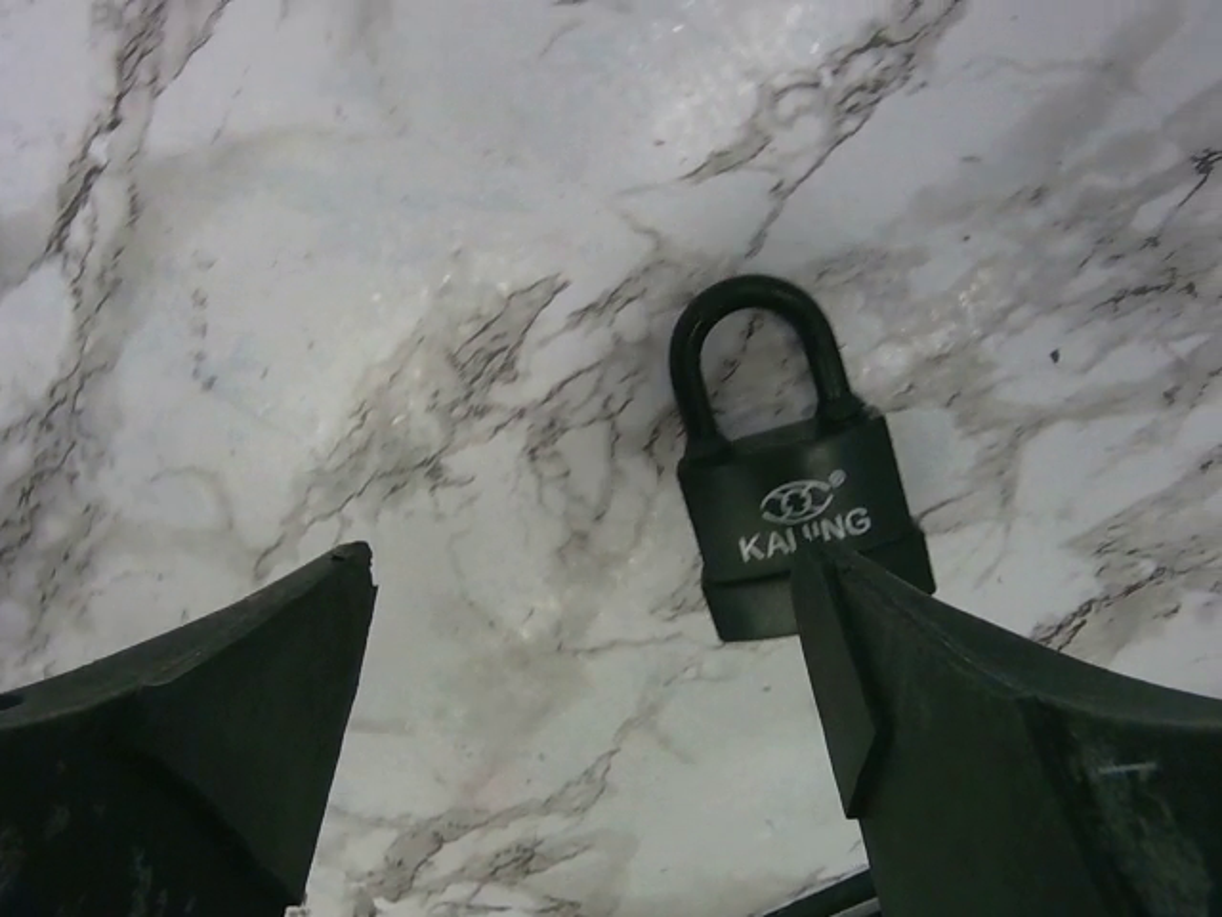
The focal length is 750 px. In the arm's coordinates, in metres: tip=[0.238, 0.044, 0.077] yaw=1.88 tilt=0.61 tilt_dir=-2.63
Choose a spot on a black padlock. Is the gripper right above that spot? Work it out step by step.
Black padlock: pixel (812, 478)
Spot straight below the gripper: (629, 471)
Offset right in the image ≈ 0.047 m
Offset up in the image ≈ 0.006 m
Image right, in the arm's axes = (cos(yaw), sin(yaw)) = (cos(1.88), sin(1.88)) = (-0.304, 0.953)
Image up, in the arm's axes = (-sin(yaw), cos(yaw)) = (-0.953, -0.304)
Move = offset right · image right + offset up · image up = 0.047 · (-0.304, 0.953) + 0.006 · (-0.953, -0.304) = (-0.020, 0.043) m
Target = tip + move = (0.238, 0.044) + (-0.020, 0.043) = (0.218, 0.087) m
Distance to move = √((-0.020)² + 0.043²) = 0.047 m
Lined up (within 0.02 m)? 0.047 ≥ 0.02, so no
